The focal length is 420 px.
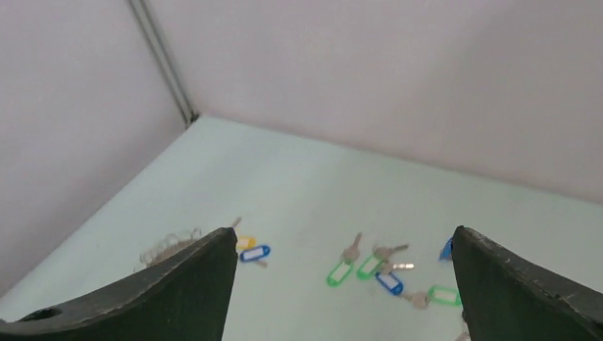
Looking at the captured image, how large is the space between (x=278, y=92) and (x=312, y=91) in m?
0.079

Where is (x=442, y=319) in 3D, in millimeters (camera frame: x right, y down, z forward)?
(186, 197, 531)

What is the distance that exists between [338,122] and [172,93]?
0.422 metres

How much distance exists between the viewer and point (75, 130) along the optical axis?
0.838 meters

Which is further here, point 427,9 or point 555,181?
point 555,181

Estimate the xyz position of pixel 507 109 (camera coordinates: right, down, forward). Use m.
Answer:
(0.305, -0.091, 0.599)

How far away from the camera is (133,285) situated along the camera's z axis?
9.4 cm

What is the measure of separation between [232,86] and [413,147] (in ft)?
1.291

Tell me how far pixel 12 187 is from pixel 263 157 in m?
0.429

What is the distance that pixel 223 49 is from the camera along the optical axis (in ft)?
2.747

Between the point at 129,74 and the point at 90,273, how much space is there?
1.341ft

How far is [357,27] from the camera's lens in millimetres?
649

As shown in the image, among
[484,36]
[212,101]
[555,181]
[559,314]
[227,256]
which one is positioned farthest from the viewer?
[212,101]

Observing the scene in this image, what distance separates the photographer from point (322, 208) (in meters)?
0.720

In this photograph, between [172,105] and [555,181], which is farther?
[172,105]

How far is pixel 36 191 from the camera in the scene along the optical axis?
805 millimetres

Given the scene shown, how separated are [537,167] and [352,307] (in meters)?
0.366

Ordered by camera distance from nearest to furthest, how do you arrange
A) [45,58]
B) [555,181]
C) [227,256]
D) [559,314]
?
[559,314], [227,256], [555,181], [45,58]

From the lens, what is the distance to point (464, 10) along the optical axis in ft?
1.787

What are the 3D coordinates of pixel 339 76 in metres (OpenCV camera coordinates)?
(0.068, -0.160, 0.729)

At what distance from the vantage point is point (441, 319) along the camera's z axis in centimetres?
53.2

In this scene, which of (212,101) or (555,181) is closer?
(555,181)

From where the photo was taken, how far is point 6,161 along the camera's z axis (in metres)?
0.752
